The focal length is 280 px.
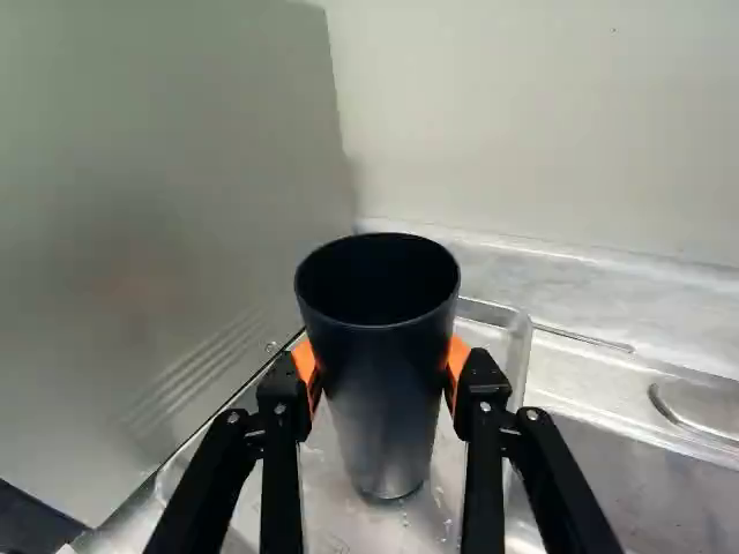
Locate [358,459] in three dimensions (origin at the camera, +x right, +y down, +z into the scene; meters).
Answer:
(-0.012, 0.098, 0.157)

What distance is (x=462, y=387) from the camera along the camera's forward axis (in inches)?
4.86

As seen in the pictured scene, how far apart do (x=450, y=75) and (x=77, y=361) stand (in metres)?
0.391

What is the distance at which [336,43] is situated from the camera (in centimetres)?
32.5

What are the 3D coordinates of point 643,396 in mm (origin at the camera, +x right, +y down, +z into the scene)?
(256, 105, 261)

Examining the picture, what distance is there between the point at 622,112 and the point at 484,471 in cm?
32.8

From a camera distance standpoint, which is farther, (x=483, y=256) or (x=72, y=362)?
(x=483, y=256)

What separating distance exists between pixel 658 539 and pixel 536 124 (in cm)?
36.8

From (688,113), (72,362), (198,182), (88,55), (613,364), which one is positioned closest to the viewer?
(88,55)

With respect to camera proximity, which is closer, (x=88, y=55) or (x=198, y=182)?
(x=88, y=55)

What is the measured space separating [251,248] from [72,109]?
13.0cm

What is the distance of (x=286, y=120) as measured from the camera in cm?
24.3

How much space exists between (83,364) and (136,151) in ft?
0.415

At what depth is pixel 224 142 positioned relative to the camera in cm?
20.0

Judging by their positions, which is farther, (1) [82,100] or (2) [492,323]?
(2) [492,323]

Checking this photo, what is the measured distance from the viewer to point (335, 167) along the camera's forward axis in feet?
1.031

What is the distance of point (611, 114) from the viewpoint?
250 mm

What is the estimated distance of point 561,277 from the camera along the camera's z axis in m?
0.321

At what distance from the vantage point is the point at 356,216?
440mm

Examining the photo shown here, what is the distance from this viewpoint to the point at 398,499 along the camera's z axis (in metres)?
0.206

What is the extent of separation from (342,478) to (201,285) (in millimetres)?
188

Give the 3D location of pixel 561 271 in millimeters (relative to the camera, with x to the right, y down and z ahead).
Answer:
(211, -19, 319)

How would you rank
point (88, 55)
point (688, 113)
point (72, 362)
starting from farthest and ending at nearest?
1. point (688, 113)
2. point (72, 362)
3. point (88, 55)
